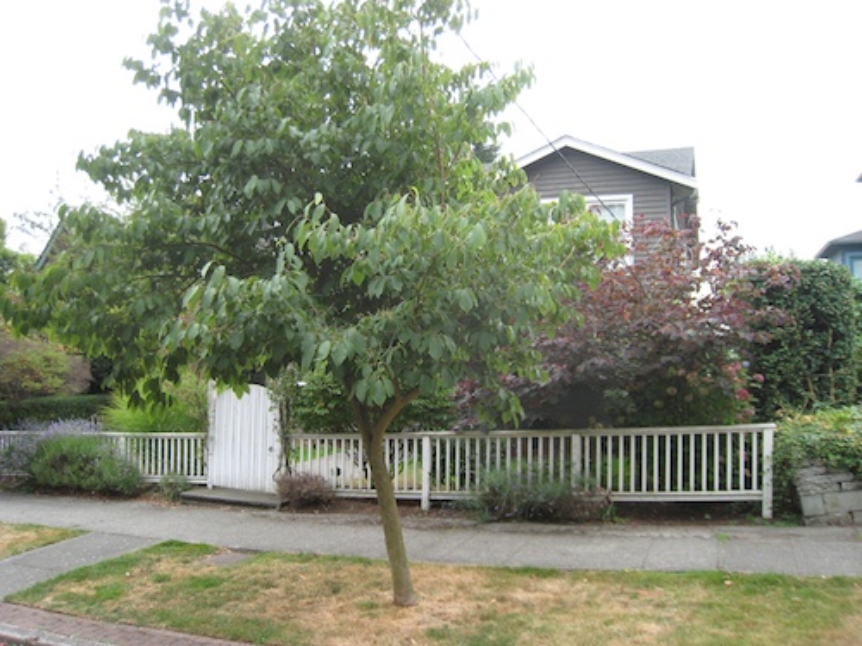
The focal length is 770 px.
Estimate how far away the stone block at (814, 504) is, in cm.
767.6
